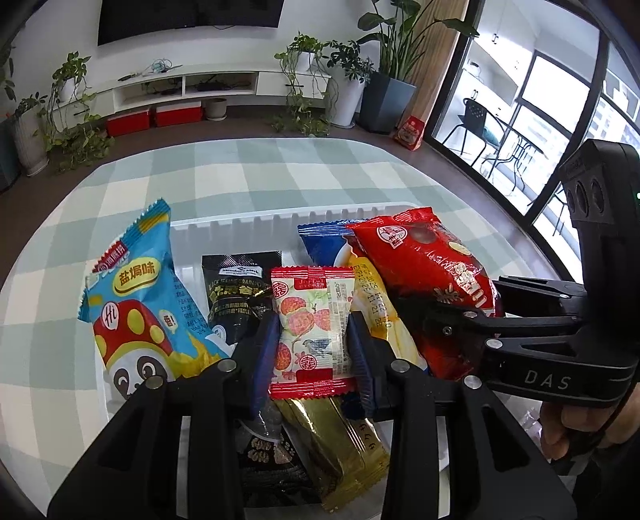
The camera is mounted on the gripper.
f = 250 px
is the point at <112, 168> behind the point at <154, 136> depth-wise
Options: Yes | No
No
The point at <122, 242> and the point at <321, 110>: how much farther off is the second one?
Options: 0.89 m | 1.76 m | 2.48 m | 1.25 m
1.76 m
Depth to the point at <493, 176>, please.
Options: 3.03 m | 2.09 m
2.09 m
How far is the point at <127, 127> away from the point at <112, 168>?
Options: 1.60 m | 2.48 m | 1.03 m | 0.66 m
1.60 m
Distance of the point at <127, 127> from the lens?
Options: 0.68 m | 1.18 m
1.18 m
What's the range from the camera to the point at <233, 127>?
Options: 1.47 m | 0.54 m | 0.33 m | 0.89 m
1.47 m
